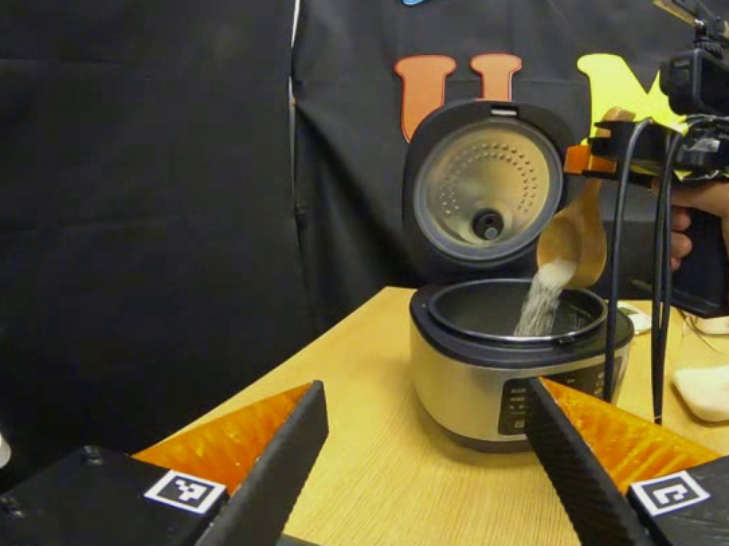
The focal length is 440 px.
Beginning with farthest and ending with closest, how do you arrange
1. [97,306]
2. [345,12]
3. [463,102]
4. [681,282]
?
[345,12], [97,306], [463,102], [681,282]

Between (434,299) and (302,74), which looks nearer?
(434,299)

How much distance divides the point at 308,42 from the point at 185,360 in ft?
3.295

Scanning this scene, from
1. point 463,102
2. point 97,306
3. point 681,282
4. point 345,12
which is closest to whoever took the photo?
point 681,282

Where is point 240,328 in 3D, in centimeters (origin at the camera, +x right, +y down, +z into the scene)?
(-32.4, 17.0, 108.7)

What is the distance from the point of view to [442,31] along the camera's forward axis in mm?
919

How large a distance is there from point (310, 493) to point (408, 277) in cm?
79.1

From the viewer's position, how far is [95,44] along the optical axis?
0.652m

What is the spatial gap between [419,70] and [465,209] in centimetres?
65.1

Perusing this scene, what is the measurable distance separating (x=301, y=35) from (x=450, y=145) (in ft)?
2.849

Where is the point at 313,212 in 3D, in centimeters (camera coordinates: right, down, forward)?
(-14.1, -18.3, 115.6)

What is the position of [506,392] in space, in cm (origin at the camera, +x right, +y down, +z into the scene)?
(12.1, 12.6, 35.8)

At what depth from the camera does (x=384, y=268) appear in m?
1.123

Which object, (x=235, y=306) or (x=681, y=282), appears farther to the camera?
(x=235, y=306)

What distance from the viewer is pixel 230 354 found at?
3.519ft

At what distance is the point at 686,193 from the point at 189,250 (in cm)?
96.3

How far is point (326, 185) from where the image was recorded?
111.9 cm

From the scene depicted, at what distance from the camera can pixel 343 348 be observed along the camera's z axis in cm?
70.4

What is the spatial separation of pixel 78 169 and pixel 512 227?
82.1cm

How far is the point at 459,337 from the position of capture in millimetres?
403

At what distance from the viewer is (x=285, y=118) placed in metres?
1.090

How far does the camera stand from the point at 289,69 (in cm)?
107.4

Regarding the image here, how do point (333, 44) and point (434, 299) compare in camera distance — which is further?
point (333, 44)
